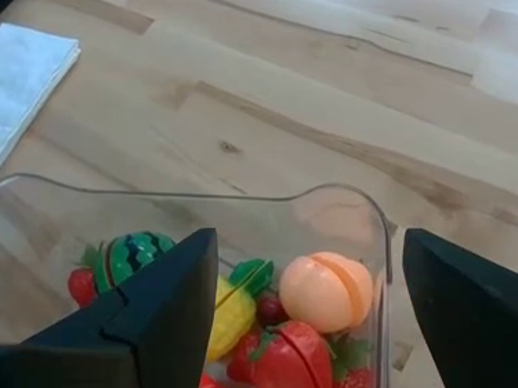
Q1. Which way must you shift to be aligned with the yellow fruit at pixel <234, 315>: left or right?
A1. left

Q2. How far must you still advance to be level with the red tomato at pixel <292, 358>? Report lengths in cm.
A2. 10.0 cm

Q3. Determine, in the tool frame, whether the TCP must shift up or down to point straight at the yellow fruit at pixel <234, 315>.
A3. down

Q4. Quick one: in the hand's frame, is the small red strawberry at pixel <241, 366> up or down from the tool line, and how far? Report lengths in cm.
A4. down by 15.5 cm

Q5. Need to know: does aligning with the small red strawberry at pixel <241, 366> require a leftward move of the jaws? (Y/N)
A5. Y

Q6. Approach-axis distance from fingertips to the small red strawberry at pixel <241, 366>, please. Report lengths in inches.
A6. 4.8 in

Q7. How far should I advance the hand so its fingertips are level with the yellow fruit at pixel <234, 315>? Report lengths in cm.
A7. 14.1 cm

